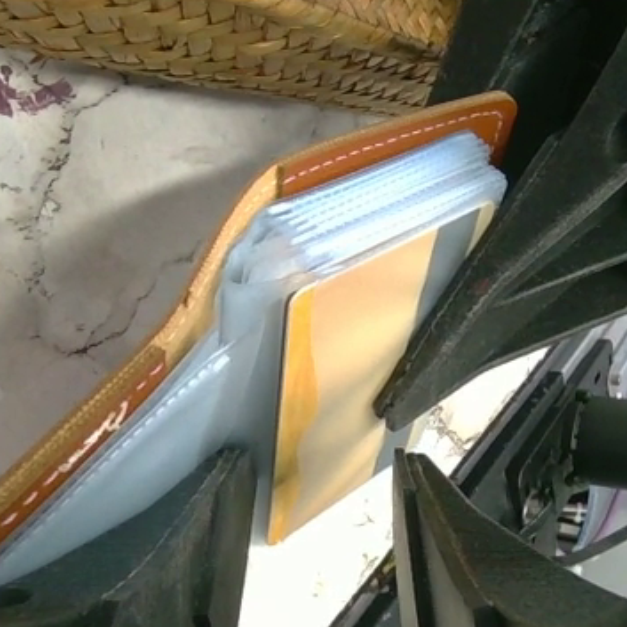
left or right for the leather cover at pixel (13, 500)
left

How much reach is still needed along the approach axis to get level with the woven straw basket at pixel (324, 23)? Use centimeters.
7.4 centimeters

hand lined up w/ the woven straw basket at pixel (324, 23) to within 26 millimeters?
no

